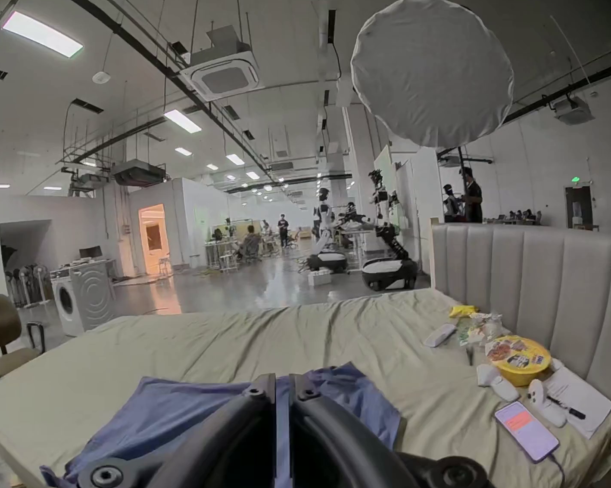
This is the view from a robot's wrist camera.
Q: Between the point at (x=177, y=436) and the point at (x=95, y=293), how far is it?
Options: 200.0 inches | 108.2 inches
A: 108.2 inches
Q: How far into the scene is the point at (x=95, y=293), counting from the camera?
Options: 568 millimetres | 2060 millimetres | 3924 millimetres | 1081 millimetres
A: 2060 millimetres
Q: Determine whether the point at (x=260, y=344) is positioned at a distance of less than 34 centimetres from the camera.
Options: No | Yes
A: No
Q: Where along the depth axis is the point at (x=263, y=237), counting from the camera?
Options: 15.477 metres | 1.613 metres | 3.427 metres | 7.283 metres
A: 7.283 metres
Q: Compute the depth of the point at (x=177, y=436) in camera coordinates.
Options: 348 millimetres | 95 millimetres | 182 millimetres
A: 348 millimetres
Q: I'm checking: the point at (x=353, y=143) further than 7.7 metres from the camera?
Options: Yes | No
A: No
